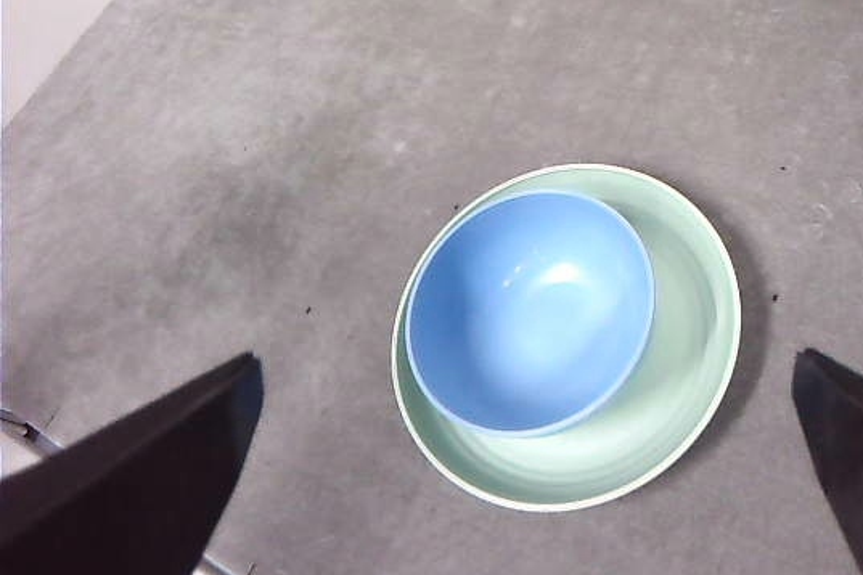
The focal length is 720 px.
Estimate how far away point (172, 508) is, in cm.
9.8
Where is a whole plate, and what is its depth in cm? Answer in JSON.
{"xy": [590, 463], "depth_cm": 37.9}
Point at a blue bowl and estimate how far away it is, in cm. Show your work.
Location: (531, 310)
Edges: (530, 193), (530, 434)
Span in the image = 434 - 193 = 241 px
True span ~ 13.2 cm
Distance = focal length * true span / span in the image = 720 * 13.2 / 241 = 39.4 cm
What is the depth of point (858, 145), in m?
0.421
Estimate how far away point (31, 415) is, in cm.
52.7
